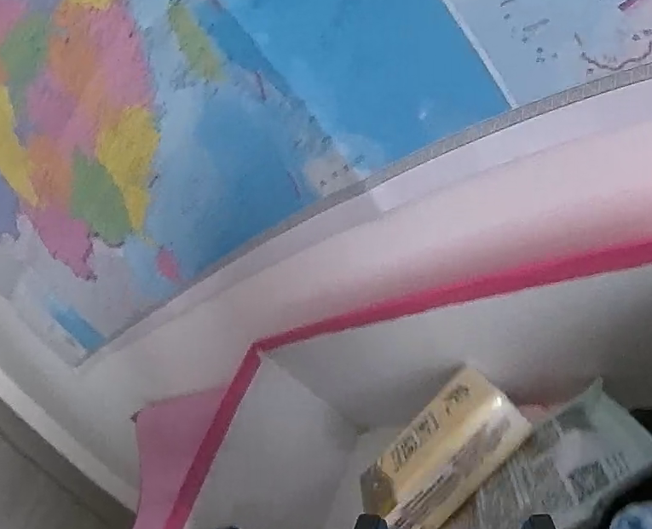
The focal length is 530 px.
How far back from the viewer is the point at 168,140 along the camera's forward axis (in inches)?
11.09

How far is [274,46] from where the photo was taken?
0.209 meters

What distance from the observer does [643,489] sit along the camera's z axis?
0.402 feet

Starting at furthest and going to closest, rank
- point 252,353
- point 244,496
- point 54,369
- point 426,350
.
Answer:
1. point 54,369
2. point 252,353
3. point 244,496
4. point 426,350

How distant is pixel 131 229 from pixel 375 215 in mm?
204

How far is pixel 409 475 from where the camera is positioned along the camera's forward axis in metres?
0.183

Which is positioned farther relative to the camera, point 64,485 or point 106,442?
point 64,485

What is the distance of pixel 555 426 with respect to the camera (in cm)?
17.3

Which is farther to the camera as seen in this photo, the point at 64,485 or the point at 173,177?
the point at 64,485

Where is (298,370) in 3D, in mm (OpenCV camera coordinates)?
(-16, 60, 298)

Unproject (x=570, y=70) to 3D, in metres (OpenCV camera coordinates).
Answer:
(0.076, -0.069, 0.155)

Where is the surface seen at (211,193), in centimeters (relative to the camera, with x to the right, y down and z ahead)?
(-6.5, -4.2, 29.4)

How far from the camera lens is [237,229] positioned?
0.999 feet

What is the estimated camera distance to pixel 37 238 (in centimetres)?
48.0

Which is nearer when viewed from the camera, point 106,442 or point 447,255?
point 447,255

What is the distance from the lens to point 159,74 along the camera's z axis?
25.2cm

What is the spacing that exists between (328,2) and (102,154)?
20.0cm

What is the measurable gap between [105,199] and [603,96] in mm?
322

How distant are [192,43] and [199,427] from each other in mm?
376

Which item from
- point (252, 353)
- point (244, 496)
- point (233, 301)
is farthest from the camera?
point (233, 301)

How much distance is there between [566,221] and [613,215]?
1.9 cm

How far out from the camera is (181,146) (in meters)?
0.280

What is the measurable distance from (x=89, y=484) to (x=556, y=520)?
1.483 m
